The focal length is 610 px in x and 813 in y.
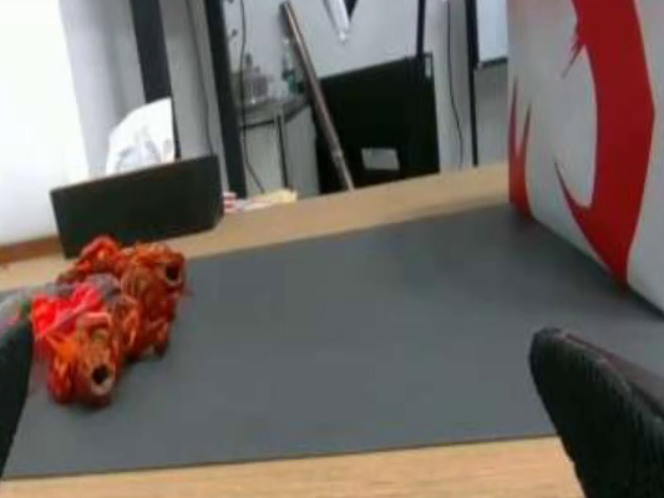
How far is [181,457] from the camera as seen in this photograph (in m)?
0.299

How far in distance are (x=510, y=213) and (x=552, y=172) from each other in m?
0.135

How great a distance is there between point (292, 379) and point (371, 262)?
0.659 ft

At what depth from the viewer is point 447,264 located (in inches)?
19.87

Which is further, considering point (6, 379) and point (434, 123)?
point (434, 123)

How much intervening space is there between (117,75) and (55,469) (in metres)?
0.829

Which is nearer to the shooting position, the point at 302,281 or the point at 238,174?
the point at 302,281

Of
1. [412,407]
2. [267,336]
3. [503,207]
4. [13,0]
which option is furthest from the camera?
[13,0]

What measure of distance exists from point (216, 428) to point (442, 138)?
2618mm

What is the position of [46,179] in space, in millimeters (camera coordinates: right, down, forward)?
(-440, -82, 891)

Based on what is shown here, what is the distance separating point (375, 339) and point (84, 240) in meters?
0.571

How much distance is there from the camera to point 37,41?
35.11 inches

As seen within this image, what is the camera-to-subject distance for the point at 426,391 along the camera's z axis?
12.74 inches

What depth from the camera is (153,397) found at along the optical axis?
1.194ft

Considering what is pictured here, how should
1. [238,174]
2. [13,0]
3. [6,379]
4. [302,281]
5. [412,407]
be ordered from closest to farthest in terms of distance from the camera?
1. [6,379]
2. [412,407]
3. [302,281]
4. [13,0]
5. [238,174]

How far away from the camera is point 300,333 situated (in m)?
0.427

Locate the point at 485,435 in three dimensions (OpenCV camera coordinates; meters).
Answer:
(0.067, 0.063, 0.280)

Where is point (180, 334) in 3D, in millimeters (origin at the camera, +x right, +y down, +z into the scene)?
(-119, 50, 461)

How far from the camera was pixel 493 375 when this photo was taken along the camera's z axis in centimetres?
33.0

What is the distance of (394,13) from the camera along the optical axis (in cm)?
282.7

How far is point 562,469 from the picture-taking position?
0.252 metres

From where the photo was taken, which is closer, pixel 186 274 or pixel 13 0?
pixel 186 274

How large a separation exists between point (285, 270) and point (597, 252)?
25.7 cm
